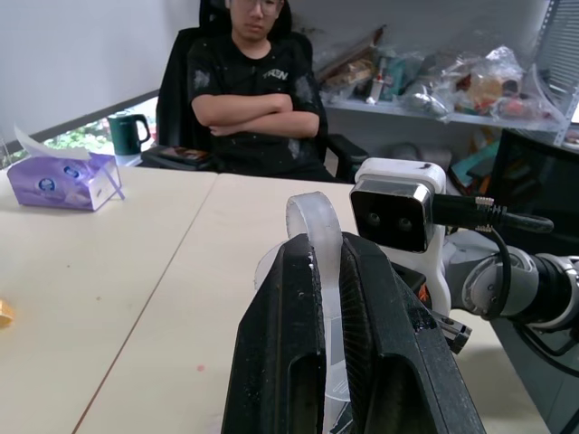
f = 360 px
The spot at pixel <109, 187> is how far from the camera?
57.9 centimetres
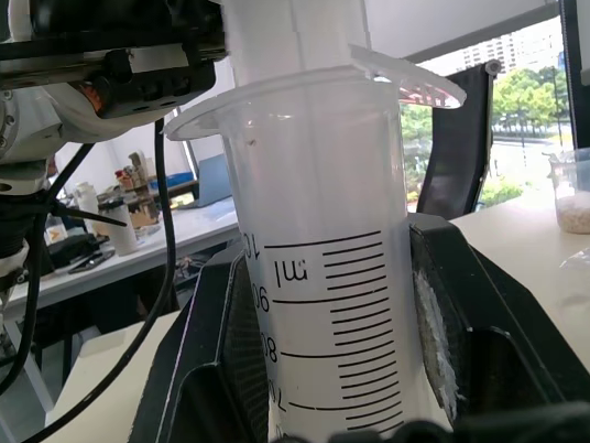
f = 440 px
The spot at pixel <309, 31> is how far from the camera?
7.4 centimetres
